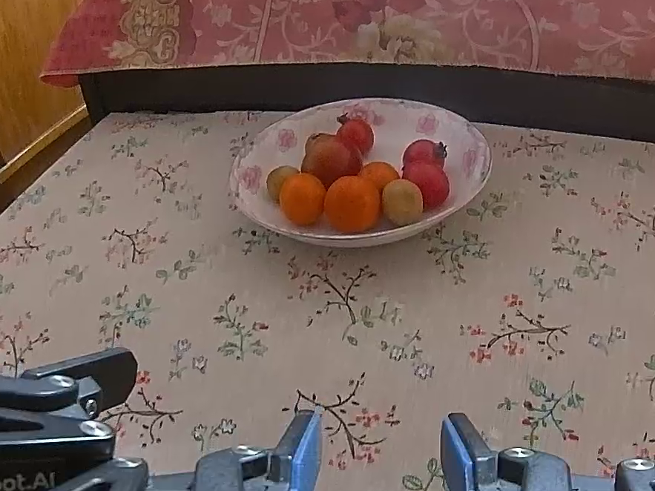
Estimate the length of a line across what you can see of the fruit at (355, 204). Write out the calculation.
Real size ≈ 3.6 cm
Endpoints: (323, 204), (381, 204)
Apparent size = 381 − 323 = 58 px
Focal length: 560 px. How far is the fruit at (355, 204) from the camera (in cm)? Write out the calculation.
Depth = focal length × real size ÷ apparent size = 560 × 3.6 ÷ 58 = 34.8 cm
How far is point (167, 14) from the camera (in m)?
0.468
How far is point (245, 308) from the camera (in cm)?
32.3
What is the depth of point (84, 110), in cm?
90.7
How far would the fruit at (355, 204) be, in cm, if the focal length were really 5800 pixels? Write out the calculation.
Depth = focal length × real size ÷ apparent size = 5800 × 3.6 ÷ 58 = 360.0 cm
